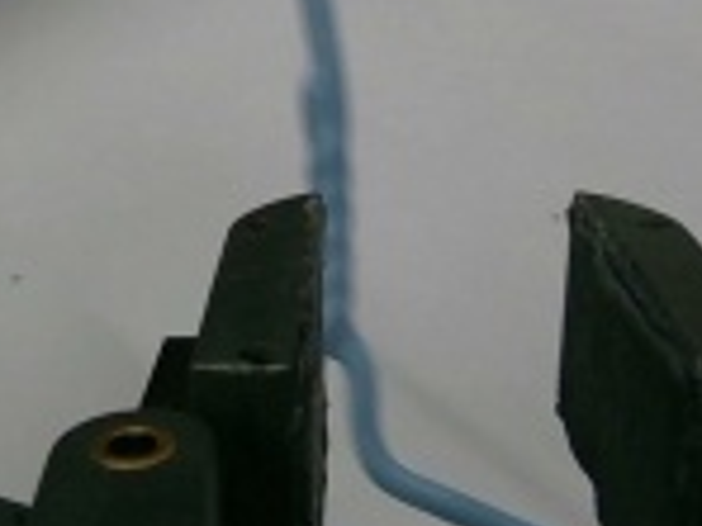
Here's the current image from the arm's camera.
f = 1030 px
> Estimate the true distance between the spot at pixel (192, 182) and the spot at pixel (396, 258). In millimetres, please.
Best guess: 66 mm.
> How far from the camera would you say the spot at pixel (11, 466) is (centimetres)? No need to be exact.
Approximately 24 cm.
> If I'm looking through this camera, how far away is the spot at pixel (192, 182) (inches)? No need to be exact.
Estimated at 11 in.
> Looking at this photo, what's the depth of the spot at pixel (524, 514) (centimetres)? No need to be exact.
I'd say 21 cm.
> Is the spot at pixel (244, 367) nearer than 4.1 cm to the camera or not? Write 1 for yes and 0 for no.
0
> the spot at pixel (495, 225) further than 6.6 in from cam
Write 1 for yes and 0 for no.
1
